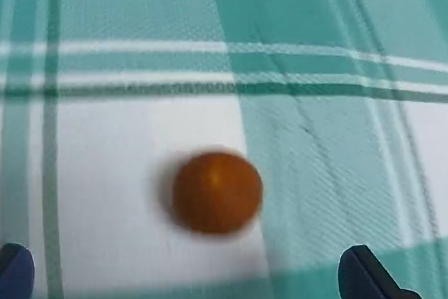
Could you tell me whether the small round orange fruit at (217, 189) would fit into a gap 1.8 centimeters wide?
No.
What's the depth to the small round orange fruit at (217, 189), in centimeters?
12.7
